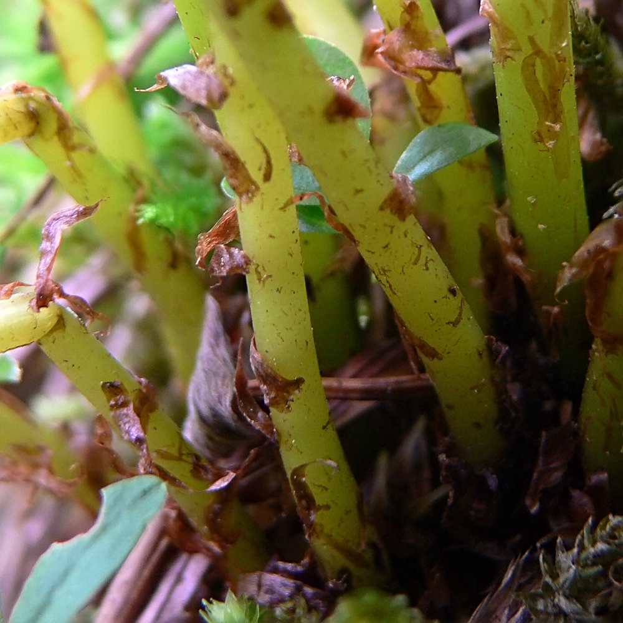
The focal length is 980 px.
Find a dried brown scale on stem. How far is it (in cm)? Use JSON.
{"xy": [226, 159], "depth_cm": 5.5}
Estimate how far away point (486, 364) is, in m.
0.065
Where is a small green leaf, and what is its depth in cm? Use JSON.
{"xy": [441, 147], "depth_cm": 6.3}
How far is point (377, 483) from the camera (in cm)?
7.5
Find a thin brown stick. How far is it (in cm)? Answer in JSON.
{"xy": [368, 387], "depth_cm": 7.5}
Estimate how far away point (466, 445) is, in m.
0.068
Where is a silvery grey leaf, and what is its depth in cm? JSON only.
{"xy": [214, 392], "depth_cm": 7.1}
